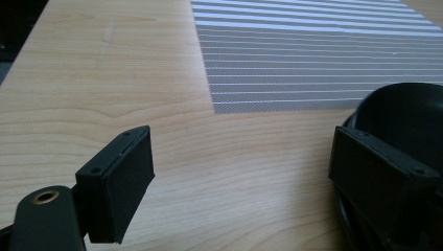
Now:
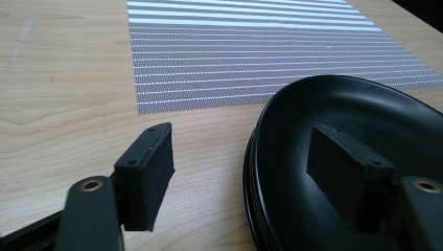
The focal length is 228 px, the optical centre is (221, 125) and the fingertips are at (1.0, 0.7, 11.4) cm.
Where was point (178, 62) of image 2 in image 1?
[245, 64]
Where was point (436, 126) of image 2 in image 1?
out of view
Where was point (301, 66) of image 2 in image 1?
[367, 72]
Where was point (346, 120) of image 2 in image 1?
[431, 132]
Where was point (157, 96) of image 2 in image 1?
[230, 97]
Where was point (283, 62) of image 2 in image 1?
[349, 67]
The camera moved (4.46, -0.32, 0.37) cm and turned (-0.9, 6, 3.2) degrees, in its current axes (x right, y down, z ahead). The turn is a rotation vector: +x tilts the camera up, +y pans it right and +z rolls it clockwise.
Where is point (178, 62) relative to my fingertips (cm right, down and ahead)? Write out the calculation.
In image 1: (245, 64)
Lens distortion: small
Corrected for the turn = (245, 64) rotated by (0.9, -6, -3.2) degrees = (218, 60)
Shift in x = 218 − 178 = 40 px
Pixels from centre = 218 − 221 = -3 px
Depth = (focal length × move right − pixels from centre × move ahead) / shift = (228 × 4.46 − (-3) × 0.37) / 40 = (1016.88 − (-1.11)) / 40 = 1017.99 / 40 = 25.4 cm
Right of the camera = (x − centre x) × depth / focal length = (178 − 221) × 25.4 / 228 = -4.8 cm
Down from the camera = (y − centre y) × depth / focal length = (62 − 125) × 25.4 / 228 = -7.0 cm
Offset = (right, down, depth) − fingertips = (-4.8, -7.0, 25.4) − (1.0, 0.7, 11.4) = (-5.8, -7.7, 14.0) cm
Would closing now pinch that exact spot? no
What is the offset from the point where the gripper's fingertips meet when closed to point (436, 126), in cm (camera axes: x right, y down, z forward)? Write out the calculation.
In image 1: out of view, so can't triangulate
Depth ≈ 19.8 cm
Right of the camera ≈ 18.9 cm
Down from the camera ≈ 0.0 cm
Offset = (right, down, depth) − fingertips = (18.9, 0.0, 19.8) − (1.0, 0.7, 11.4) = (17.9, -0.7, 8.4) cm
Would closing now pinch that exact spot? no
